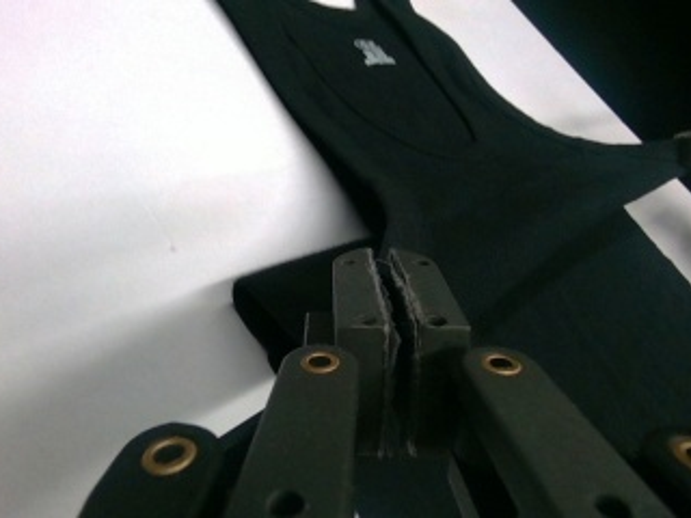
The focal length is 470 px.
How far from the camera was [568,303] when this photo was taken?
269 millimetres

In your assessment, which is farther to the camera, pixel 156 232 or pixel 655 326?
pixel 655 326

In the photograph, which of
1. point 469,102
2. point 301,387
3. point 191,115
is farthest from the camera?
point 469,102

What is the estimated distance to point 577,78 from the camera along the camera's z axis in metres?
0.573

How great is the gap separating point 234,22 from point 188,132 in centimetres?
9.4

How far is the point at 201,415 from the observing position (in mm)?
130

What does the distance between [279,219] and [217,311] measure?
51mm

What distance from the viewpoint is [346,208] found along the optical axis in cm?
20.9

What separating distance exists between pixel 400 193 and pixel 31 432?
0.172 metres

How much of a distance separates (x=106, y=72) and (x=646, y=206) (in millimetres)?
458

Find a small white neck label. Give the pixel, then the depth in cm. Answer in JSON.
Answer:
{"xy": [372, 52], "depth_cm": 30.8}

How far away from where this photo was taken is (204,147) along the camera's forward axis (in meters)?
0.184

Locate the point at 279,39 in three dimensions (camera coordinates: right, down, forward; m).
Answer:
(-0.036, -0.121, 0.256)

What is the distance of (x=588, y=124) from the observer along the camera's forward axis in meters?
0.485

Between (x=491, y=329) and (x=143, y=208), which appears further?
(x=491, y=329)

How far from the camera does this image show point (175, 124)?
0.603 feet

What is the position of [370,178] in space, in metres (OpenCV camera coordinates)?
(0.012, -0.038, 0.221)

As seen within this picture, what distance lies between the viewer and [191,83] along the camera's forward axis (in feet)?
0.661
